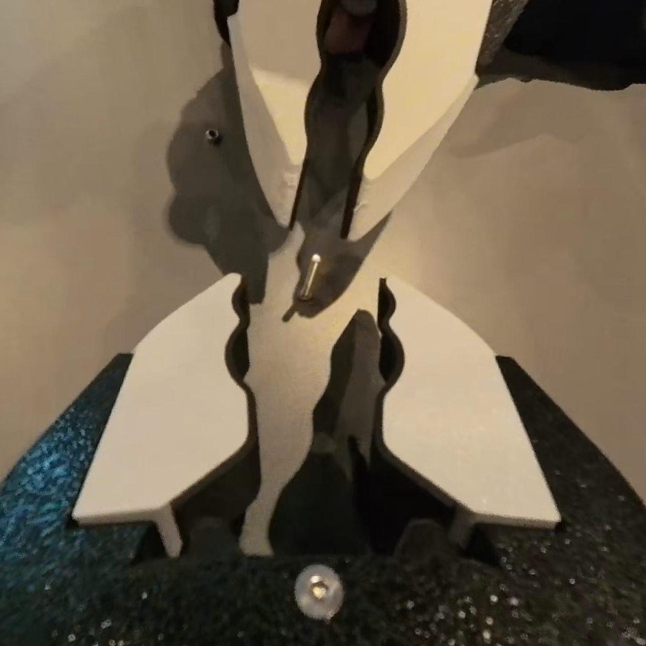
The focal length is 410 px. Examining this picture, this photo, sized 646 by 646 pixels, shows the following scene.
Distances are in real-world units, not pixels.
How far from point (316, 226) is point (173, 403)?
10.7cm

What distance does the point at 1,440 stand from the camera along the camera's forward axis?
0.417 ft

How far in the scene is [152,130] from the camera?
0.553ft

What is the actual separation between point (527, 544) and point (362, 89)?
0.646ft

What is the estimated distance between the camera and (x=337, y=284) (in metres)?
0.16

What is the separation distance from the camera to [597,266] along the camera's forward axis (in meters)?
0.18

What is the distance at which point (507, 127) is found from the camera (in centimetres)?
20.0

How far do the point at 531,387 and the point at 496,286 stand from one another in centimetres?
9.4

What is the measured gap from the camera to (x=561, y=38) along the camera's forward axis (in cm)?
21.1

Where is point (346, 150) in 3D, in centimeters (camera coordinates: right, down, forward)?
(1.0, -7.8, 18.1)

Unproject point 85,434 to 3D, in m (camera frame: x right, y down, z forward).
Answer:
(-0.043, 0.020, 0.074)

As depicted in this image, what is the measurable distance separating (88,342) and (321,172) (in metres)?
0.11

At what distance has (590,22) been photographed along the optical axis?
0.667ft

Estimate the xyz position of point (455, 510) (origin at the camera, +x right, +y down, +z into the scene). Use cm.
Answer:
(2.0, 2.9, 6.5)

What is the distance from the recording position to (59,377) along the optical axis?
13.5cm

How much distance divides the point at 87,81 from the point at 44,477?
0.579 ft

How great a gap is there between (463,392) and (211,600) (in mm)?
58

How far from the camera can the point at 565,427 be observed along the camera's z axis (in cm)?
7.8
